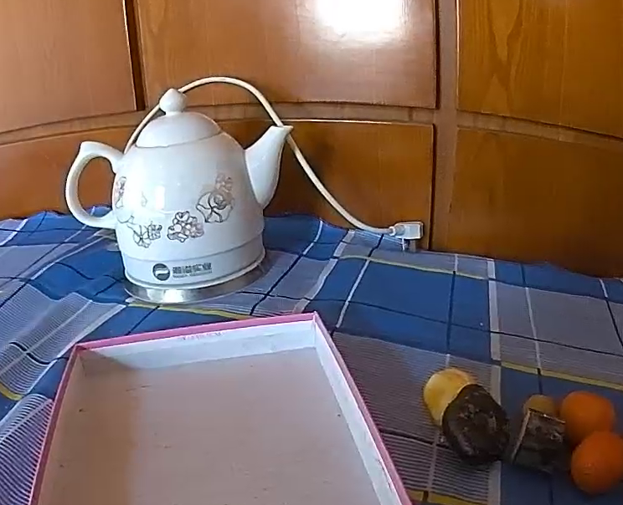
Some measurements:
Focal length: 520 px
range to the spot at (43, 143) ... 0.715 metres
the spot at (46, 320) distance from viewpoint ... 0.442 metres
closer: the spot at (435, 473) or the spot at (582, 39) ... The spot at (435, 473)
